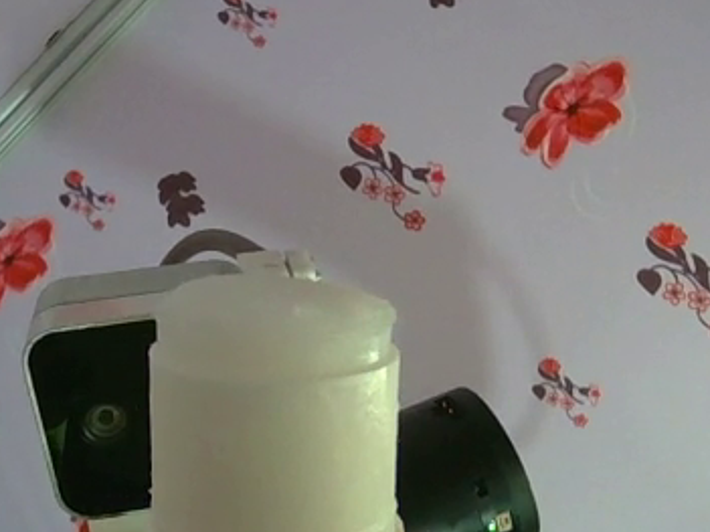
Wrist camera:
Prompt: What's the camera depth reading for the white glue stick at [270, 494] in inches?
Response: 2.6

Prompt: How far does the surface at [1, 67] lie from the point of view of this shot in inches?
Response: 29.8

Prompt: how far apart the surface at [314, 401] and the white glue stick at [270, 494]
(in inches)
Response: 0.3

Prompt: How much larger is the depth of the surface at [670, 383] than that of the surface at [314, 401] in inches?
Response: 27.0

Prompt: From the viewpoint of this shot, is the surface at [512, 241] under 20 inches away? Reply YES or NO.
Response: NO

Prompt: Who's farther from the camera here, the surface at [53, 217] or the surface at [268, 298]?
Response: surface at [53, 217]

